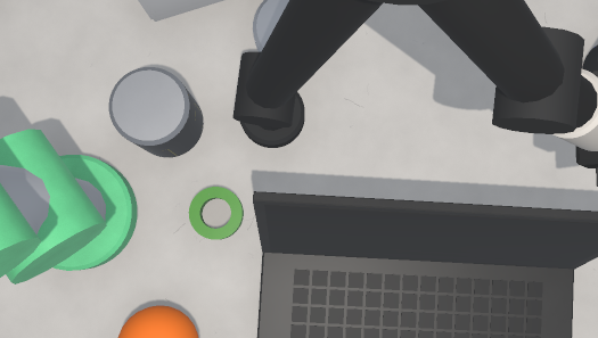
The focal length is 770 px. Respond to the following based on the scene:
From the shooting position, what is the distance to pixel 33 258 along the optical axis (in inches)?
24.47

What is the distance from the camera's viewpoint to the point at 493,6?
0.345 metres

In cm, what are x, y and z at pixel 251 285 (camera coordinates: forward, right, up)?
(81.9, -5.0, -12.2)

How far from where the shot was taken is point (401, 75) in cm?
83.9

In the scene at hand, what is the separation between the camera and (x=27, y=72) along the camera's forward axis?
841 millimetres

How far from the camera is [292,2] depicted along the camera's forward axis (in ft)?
1.386

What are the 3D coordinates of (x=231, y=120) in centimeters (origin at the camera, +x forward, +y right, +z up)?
(83.5, -7.1, 5.2)

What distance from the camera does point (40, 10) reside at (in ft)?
2.781

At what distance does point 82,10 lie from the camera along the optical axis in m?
0.847

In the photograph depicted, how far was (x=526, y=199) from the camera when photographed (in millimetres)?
825

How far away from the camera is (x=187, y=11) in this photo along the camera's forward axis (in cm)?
84.7
